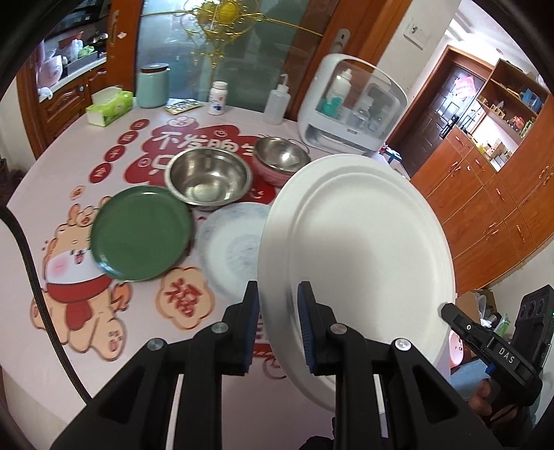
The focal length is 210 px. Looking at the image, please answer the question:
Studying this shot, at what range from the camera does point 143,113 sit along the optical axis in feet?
1.55

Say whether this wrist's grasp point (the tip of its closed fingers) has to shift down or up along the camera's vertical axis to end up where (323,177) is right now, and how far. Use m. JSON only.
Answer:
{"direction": "up", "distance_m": 0.079}

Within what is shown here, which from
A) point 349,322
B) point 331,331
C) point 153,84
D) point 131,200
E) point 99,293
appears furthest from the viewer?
point 153,84

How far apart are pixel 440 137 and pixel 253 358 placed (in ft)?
10.13

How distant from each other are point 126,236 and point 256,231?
22.0cm

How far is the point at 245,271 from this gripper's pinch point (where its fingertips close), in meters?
0.19

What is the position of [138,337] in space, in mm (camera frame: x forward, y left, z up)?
(216, 183, -137)

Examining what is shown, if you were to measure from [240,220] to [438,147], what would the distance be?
7.373ft

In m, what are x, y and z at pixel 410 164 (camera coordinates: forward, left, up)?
(2.481, -1.932, 1.001)

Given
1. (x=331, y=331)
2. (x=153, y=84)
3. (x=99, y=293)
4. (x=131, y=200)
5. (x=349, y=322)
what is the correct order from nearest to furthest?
(x=331, y=331) → (x=349, y=322) → (x=99, y=293) → (x=131, y=200) → (x=153, y=84)

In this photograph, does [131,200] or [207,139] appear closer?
[131,200]

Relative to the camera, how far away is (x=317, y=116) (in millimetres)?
485

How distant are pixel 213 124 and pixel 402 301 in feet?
1.93

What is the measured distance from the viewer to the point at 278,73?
1.803 feet

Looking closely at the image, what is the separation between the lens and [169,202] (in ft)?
1.07

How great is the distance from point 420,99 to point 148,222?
345.6 cm

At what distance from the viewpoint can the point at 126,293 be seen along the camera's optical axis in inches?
9.49

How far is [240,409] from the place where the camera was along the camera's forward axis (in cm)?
20.5

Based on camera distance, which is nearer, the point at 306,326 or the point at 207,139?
the point at 306,326

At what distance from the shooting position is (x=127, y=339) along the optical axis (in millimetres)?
208

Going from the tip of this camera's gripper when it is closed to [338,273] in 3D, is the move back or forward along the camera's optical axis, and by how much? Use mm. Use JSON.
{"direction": "forward", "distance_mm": 24}

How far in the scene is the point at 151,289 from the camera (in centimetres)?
25.8

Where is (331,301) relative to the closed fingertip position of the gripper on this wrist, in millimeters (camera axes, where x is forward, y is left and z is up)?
(15, -41, -14)

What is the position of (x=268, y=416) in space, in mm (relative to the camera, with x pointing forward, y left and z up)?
(207, 10, -244)

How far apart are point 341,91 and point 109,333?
69.8 centimetres

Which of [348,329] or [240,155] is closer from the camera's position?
[348,329]

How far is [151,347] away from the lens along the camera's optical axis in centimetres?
6.4
